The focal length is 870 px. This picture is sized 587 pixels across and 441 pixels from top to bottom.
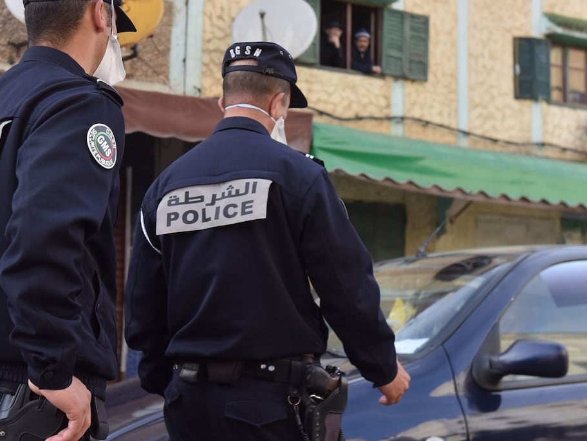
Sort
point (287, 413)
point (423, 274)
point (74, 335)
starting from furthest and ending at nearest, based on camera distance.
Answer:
point (423, 274) > point (287, 413) > point (74, 335)

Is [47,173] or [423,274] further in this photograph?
[423,274]

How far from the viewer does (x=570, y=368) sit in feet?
11.4

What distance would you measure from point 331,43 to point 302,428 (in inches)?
359

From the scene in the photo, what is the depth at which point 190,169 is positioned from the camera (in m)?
2.66

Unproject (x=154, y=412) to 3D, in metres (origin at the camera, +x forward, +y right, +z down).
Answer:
(2.94, -0.47, 0.65)

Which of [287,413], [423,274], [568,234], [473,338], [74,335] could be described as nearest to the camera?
[74,335]

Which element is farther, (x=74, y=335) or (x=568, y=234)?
(x=568, y=234)

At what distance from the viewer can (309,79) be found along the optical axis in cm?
1054

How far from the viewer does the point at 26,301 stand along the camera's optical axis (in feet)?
5.62

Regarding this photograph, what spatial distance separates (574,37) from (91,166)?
1228 centimetres

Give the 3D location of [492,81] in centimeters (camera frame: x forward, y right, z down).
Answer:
(1228, 276, -193)

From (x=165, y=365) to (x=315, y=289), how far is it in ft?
1.85

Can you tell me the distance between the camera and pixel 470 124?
39.4ft

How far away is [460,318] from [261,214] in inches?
44.3

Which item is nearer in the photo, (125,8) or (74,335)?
(74,335)

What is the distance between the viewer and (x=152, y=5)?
8.40m

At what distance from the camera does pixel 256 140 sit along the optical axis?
2.65m

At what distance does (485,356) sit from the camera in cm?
318

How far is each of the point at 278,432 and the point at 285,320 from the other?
0.31 metres

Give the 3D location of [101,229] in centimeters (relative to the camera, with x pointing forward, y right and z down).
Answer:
(200, -44, 2)

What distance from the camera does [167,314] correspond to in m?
2.69

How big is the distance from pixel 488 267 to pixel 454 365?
628 mm
